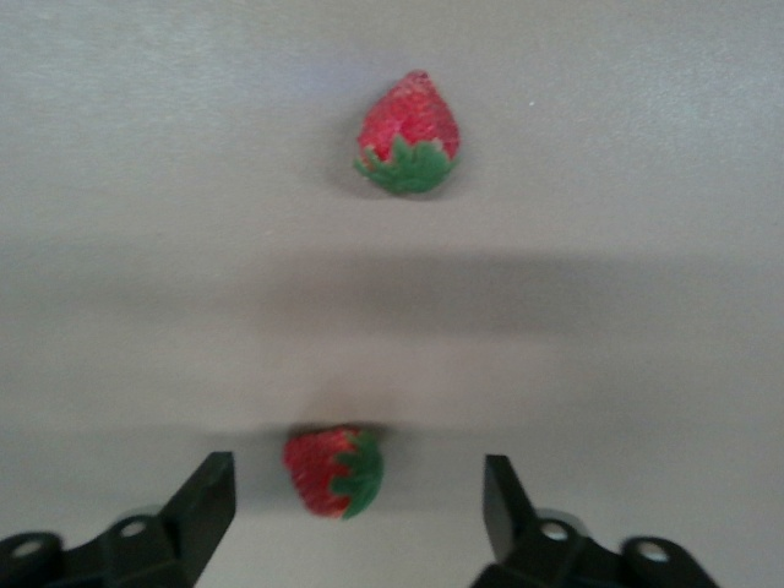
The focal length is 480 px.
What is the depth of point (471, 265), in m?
0.17
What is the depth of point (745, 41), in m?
0.16
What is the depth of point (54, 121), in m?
0.15
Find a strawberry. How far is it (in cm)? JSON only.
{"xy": [409, 137], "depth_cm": 13.4}
